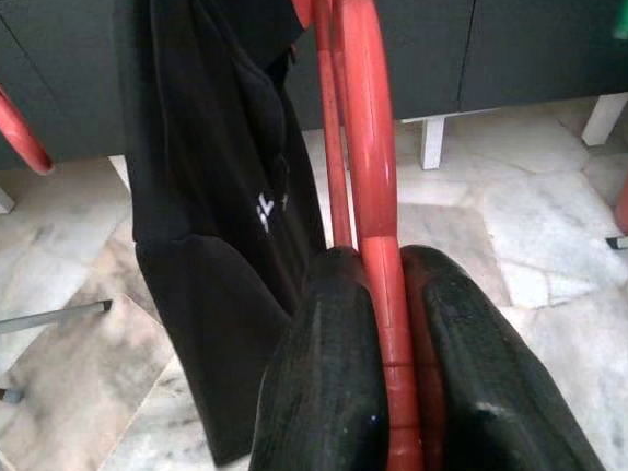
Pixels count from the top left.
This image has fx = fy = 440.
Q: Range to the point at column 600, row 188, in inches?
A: 40.4 inches
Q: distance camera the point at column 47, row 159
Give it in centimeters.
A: 18.4 centimeters
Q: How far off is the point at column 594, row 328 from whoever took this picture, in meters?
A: 0.822 meters
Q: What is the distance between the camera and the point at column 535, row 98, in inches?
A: 34.2 inches
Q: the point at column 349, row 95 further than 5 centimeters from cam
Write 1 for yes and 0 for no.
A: 1
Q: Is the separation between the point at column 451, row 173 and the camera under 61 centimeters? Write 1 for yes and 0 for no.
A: 0
